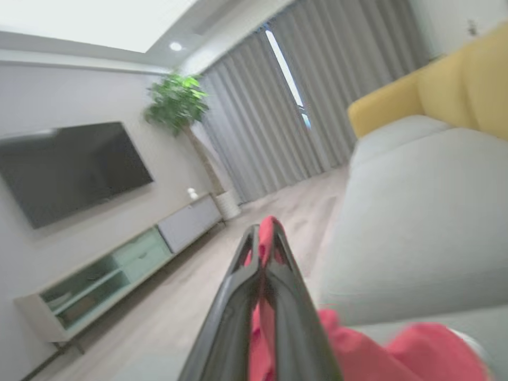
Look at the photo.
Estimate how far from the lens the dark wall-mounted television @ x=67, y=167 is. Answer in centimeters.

about 215.2 cm

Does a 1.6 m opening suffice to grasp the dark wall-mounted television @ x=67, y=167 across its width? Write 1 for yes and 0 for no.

1

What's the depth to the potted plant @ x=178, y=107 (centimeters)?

about 313.6 cm

